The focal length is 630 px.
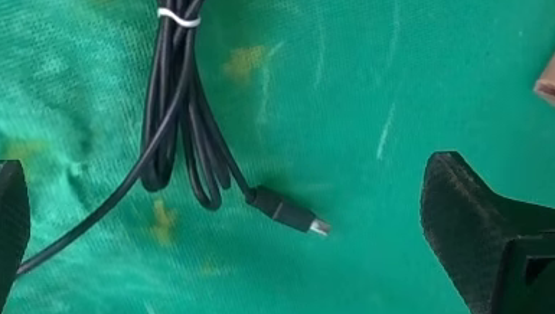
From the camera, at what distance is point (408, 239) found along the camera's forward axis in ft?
0.899

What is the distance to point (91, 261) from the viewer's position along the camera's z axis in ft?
0.670

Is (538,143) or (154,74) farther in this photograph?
(538,143)

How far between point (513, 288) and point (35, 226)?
0.136 meters

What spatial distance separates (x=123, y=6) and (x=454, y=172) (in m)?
0.099

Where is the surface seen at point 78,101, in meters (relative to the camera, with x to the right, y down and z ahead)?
(-0.059, -0.016, 0.179)

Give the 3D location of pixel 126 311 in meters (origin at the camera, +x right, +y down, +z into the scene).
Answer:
(-0.054, 0.055, 0.220)

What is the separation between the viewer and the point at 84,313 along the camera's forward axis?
212 mm

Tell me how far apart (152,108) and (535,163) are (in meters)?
0.187

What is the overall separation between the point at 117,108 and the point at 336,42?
77mm

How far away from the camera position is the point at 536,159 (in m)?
0.291

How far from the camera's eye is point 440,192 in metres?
0.149

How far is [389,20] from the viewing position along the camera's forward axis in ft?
0.727

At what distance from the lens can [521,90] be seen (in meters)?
0.268

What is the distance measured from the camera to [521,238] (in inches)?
4.73

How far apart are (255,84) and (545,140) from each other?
0.147m

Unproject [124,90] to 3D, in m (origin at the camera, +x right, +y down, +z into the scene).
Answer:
(-0.046, -0.020, 0.185)

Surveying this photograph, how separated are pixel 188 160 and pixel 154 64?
0.034 metres

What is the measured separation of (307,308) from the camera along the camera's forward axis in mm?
263

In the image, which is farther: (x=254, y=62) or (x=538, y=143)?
(x=538, y=143)
